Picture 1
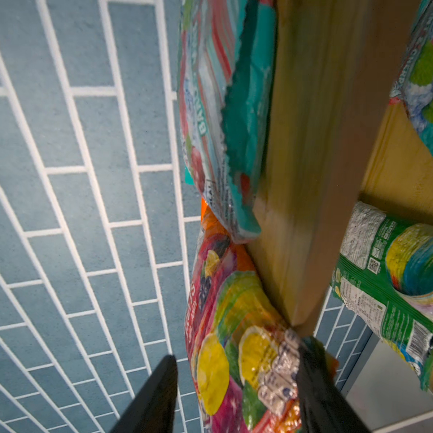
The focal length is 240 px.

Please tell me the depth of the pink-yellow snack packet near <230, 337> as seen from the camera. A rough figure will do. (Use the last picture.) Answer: About 119mm.
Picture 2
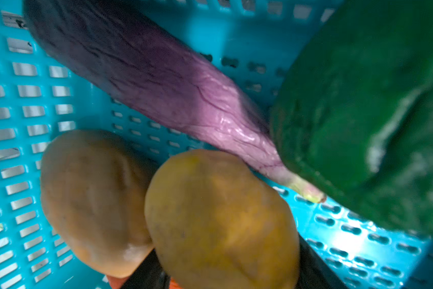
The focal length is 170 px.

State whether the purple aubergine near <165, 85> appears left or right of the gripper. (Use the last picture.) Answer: Easy: left.
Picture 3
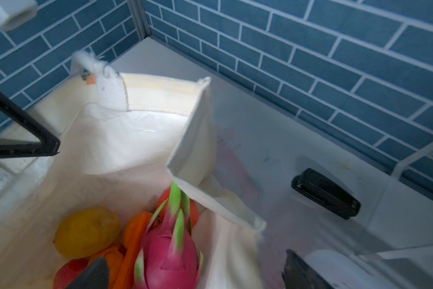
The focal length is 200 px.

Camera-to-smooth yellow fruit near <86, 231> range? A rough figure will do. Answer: I'd say 272mm.
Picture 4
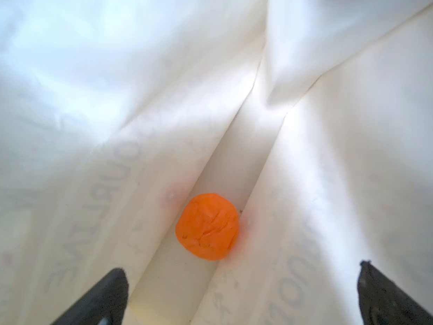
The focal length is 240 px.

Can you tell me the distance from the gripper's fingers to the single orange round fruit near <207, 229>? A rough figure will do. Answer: Estimated at 162mm.
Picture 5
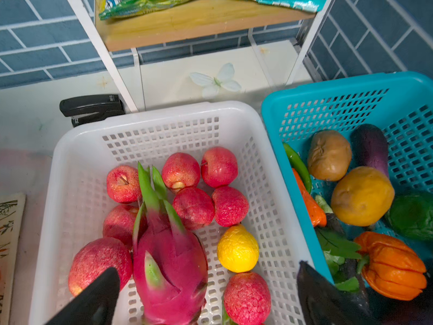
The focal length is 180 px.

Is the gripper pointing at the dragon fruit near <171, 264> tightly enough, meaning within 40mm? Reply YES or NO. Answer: NO
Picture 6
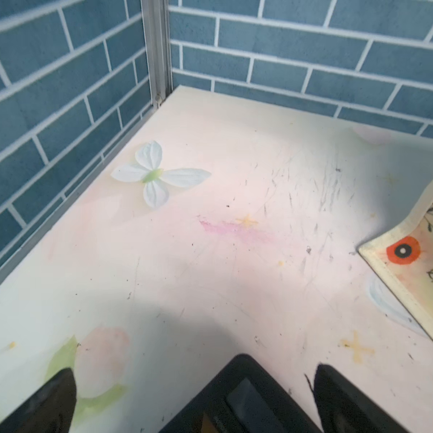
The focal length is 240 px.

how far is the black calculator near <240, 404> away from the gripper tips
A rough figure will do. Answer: I estimate 59mm.
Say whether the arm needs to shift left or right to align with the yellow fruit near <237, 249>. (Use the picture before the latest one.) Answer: Right!
